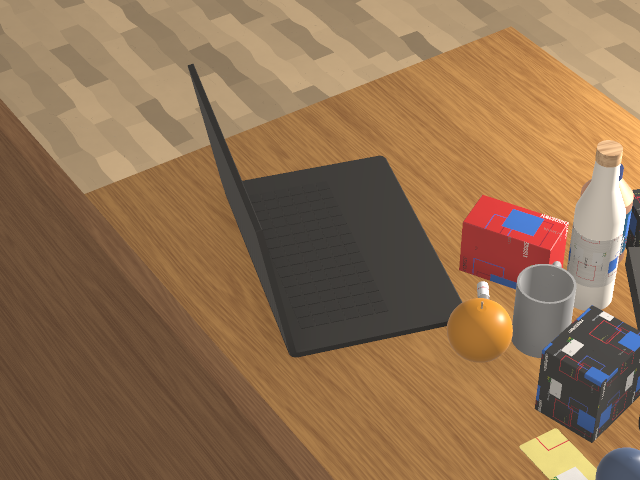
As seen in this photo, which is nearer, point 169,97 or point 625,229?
point 625,229

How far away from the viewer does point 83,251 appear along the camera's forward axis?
133.4 centimetres

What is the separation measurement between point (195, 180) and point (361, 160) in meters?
0.227

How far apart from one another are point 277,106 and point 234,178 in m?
1.725

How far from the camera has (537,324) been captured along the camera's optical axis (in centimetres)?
187.8

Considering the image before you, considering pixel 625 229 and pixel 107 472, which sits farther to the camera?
pixel 625 229

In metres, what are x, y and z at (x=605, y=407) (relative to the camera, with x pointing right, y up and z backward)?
(0.319, -0.187, -1.789)

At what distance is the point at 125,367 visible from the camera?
53.34 inches

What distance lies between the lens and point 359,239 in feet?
6.749

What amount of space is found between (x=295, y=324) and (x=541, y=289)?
0.300 meters

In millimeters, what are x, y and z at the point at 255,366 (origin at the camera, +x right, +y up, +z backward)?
(-77, -150, -1901)

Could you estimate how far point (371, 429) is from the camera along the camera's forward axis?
71.87 inches

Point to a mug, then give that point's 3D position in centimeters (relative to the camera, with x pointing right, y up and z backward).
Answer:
(542, 306), at (25.8, -7.7, -185.8)

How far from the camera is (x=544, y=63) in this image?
237.7 centimetres

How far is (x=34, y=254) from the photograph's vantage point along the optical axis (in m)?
1.465

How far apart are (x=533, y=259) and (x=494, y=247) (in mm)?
52

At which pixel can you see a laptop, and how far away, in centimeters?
[335,249], 204.1 centimeters

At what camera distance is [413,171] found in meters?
2.182

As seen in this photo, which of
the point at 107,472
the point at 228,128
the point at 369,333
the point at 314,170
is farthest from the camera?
the point at 228,128
